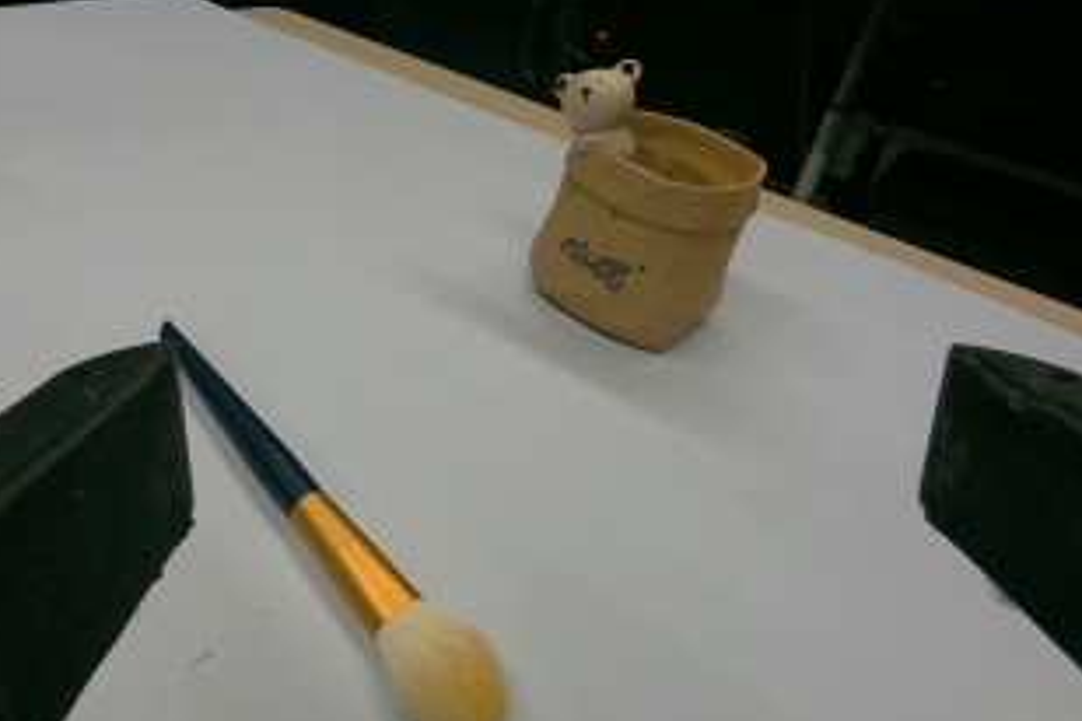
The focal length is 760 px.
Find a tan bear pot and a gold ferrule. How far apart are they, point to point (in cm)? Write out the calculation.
Tan bear pot: pixel (646, 229), depth ≈ 29.1 cm
Gold ferrule: pixel (348, 554), depth ≈ 20.5 cm
Difference in the image plane ≈ 13.8 cm
Depth difference = 29.1 - 20.5 = 8.6 cm
Total distance = √(difference in the image plane² + depth difference²) = √(13.8² + 8.6²) = 16.3 cm
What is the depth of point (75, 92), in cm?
46.0
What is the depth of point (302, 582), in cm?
20.9
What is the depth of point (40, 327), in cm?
28.0
